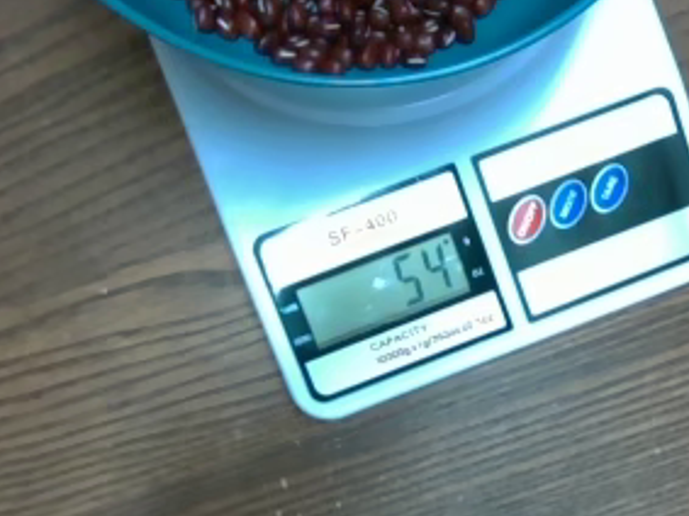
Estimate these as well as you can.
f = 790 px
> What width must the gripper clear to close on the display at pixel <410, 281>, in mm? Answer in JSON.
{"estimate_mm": 21}
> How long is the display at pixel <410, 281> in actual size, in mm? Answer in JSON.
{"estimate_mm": 51}
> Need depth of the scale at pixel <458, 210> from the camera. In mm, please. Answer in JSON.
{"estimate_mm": 248}
